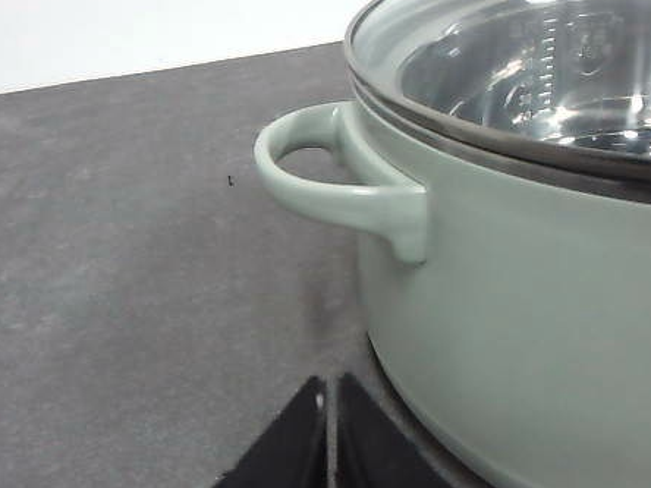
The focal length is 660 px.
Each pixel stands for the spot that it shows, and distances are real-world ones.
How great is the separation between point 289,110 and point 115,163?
15.2 cm

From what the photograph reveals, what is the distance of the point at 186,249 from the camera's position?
40.7cm

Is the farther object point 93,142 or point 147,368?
point 93,142

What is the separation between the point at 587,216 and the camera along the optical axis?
0.478ft

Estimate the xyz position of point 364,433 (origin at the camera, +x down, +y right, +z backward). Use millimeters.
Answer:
(29, 6, -102)

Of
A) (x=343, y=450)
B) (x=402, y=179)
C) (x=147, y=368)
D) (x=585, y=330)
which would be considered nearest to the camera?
(x=343, y=450)

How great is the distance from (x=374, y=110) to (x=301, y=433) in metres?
0.118

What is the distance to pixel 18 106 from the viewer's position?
67.8cm

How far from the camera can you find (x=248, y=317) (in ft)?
1.130

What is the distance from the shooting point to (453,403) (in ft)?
0.698

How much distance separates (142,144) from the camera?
1.822ft

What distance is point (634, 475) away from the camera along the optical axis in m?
0.172

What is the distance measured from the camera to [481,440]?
0.211m

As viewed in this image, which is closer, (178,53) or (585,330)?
(585,330)

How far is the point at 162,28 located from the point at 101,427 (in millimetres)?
508

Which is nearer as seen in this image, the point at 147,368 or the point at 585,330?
the point at 585,330

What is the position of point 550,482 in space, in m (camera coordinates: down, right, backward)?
(0.070, 0.066, -0.197)

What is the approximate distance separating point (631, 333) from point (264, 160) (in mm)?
114

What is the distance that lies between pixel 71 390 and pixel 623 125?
0.978 ft

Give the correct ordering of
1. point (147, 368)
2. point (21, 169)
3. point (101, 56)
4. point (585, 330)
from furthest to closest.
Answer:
point (101, 56) → point (21, 169) → point (147, 368) → point (585, 330)

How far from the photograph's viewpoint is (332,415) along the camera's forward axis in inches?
7.10

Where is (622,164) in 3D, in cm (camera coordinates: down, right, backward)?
(-1.6, 6.1, -13.6)

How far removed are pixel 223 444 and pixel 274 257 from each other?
0.134 meters
